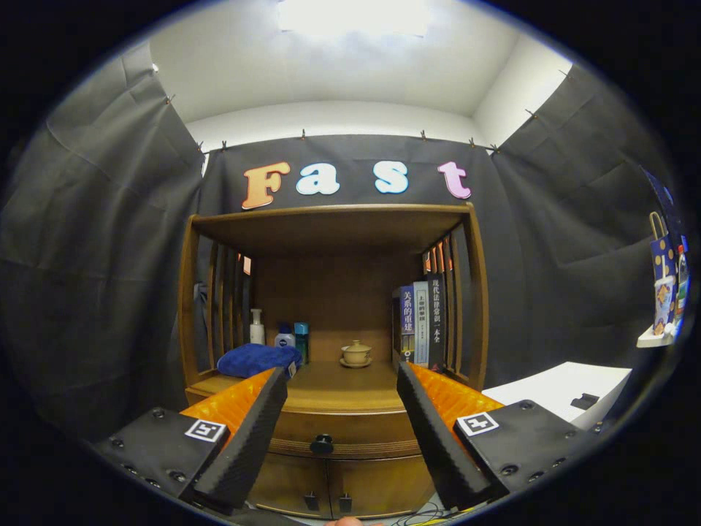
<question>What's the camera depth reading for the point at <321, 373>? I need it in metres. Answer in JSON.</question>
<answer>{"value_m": 0.559}</answer>
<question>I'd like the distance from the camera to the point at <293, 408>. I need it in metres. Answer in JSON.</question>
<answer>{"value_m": 0.331}</answer>
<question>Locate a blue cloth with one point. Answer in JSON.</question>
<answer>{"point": [255, 359]}</answer>
